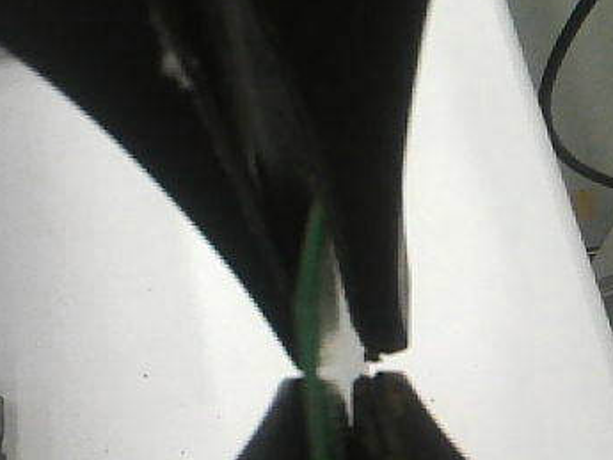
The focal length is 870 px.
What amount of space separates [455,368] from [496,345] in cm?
1.7

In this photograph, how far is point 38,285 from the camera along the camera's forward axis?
1.033 feet

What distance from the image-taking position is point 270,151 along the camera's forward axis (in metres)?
0.11

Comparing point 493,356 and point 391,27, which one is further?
point 493,356

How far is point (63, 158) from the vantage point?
0.33 meters

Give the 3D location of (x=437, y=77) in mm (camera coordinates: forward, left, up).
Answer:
(340, -52, 60)

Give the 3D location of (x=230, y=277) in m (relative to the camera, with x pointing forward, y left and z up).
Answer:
(0.315, 0.028, -0.017)

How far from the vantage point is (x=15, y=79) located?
342 millimetres

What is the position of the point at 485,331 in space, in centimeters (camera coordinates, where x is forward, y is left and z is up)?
(30.7, -6.4, -3.6)

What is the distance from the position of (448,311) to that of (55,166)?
15.5cm

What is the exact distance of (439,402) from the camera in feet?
0.98

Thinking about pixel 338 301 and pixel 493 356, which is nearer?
pixel 338 301

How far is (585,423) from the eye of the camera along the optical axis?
0.30 metres

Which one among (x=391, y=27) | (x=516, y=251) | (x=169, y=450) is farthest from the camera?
(x=516, y=251)

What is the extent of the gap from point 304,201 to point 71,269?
0.723 feet

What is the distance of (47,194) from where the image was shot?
0.33 meters

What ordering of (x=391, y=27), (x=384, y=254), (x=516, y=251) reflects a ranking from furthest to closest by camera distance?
(x=516, y=251) > (x=384, y=254) > (x=391, y=27)

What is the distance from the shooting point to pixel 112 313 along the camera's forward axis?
31.1 centimetres

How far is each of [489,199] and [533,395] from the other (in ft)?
0.24

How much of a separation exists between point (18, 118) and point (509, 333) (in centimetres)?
20.0

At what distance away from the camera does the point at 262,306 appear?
112 mm

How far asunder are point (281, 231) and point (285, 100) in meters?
0.02
